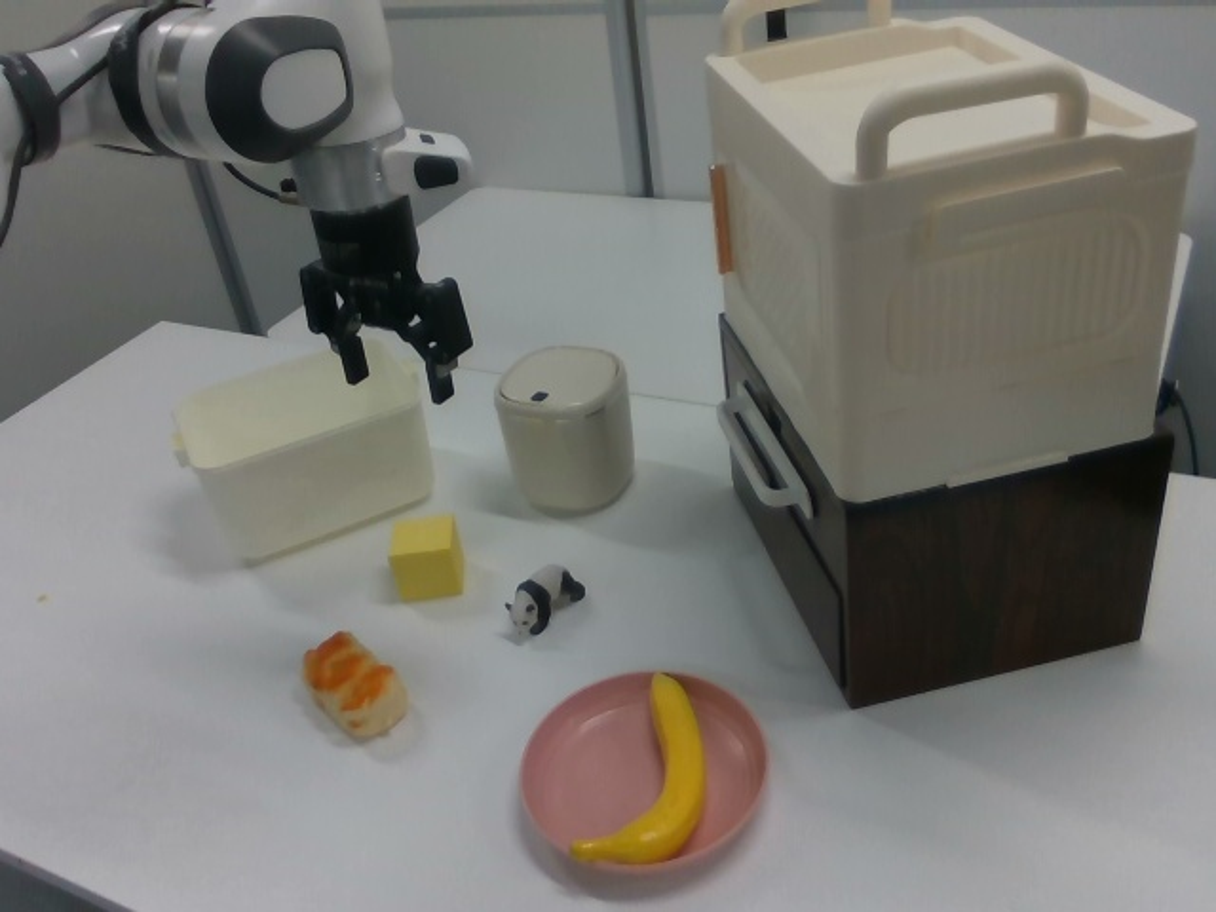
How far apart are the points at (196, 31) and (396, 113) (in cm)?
15.7
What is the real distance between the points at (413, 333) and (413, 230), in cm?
7.8
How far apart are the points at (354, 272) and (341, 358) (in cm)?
11.5
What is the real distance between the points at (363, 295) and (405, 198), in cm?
8.3
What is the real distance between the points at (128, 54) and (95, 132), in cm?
6.0
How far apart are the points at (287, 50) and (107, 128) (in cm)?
14.5
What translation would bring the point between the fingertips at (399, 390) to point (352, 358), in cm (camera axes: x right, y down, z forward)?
-4.1, -2.7, 0.7
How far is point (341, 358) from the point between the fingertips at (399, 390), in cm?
5.6
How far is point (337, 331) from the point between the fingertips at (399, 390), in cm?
6.9
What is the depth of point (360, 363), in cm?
97.2
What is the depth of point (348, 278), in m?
0.867
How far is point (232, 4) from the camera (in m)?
0.725
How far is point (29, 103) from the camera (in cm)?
70.9
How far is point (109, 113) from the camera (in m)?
0.757
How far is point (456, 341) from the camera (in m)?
0.897
